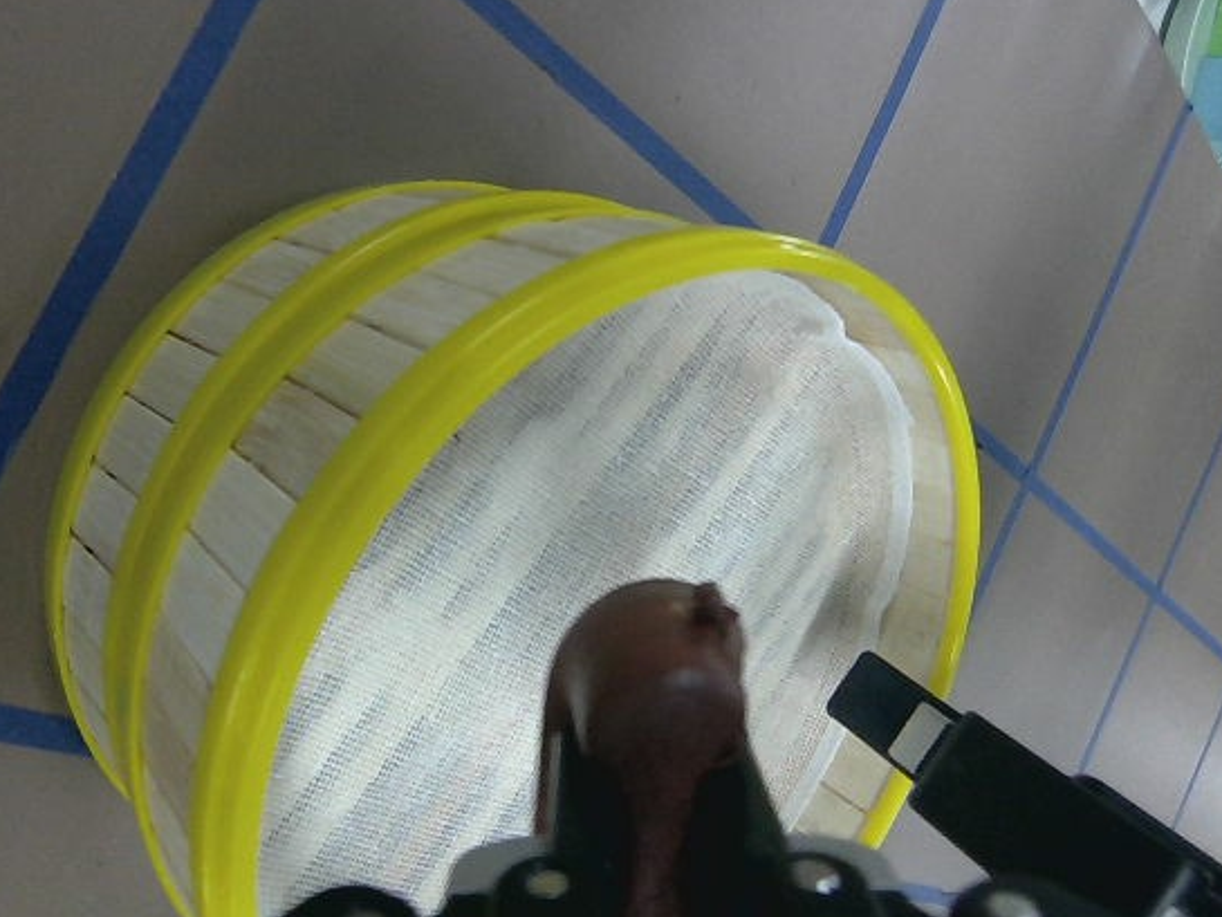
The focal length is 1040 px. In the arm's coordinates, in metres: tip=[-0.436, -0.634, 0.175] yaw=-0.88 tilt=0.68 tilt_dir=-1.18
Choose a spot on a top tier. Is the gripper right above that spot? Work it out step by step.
Top tier: pixel (409, 395)
Spot straight below the gripper: (391, 603)
Error right in the image ≈ -0.009 m
Error up in the image ≈ 0.055 m
Image right, in the arm's axes = (cos(yaw), sin(yaw)) = (cos(-0.88), sin(-0.88)) = (0.637, -0.771)
Image up, in the arm's axes = (-sin(yaw), cos(yaw)) = (0.771, 0.637)
Move = error right · image right + error up · image up = -0.009 · (0.637, -0.771) + 0.055 · (0.771, 0.637) = (0.037, 0.042) m
New position = tip + move = (-0.436, -0.634) + (0.037, 0.042) = (-0.399, -0.592) m
Length of the move = √(0.037² + 0.042²) = 0.056 m
Lined up (within 0.02 m)? 0.056 ≥ 0.02, so no
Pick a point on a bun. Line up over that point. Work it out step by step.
Bun: pixel (655, 693)
Spot straight below the gripper: (391, 603)
Error right in the image ≈ -0.010 m (measured in the arm's xy plane; from this camera angle, the point appears right of the landing spot)
Error up in the image ≈ 0.027 m (measured in the arm's xy plane; from this camera angle, the point appears below the landing spot)
Image right, in the arm's axes = (cos(yaw), sin(yaw)) = (cos(-0.88), sin(-0.88)) = (0.637, -0.771)
Image up, in the arm's axes = (-sin(yaw), cos(yaw)) = (0.771, 0.637)
Move = error right · image right + error up · image up = -0.010 · (0.637, -0.771) + 0.027 · (0.771, 0.637) = (0.014, 0.025) m
New position = tip + move = (-0.436, -0.634) + (0.014, 0.025) = (-0.422, -0.609) m
Length of the move = √(0.014² + 0.025²) = 0.029 m
Lined up already (within 0.02 m)? 0.029 ≥ 0.02, so no
